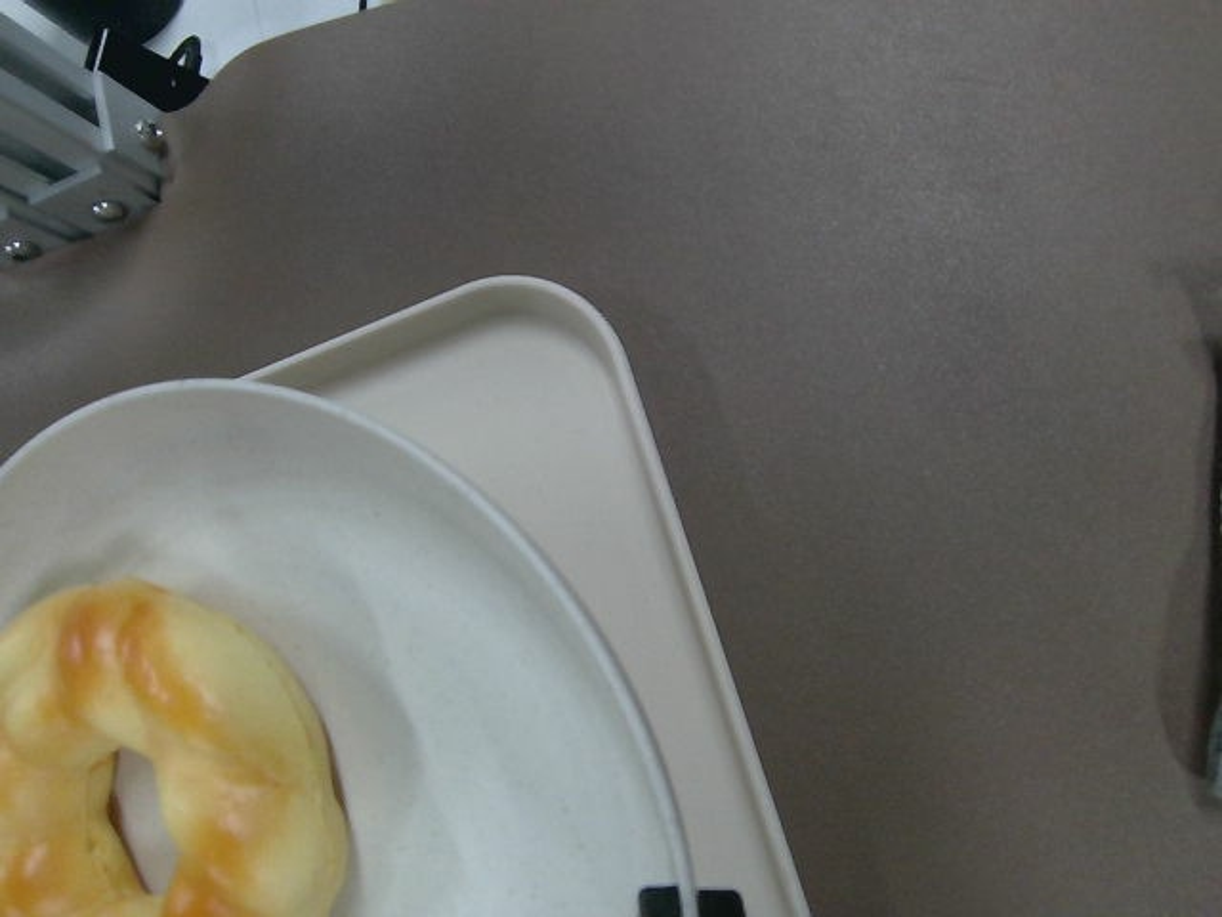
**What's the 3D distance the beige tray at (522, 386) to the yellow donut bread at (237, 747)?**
11.1 centimeters

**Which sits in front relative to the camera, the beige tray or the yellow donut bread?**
the yellow donut bread

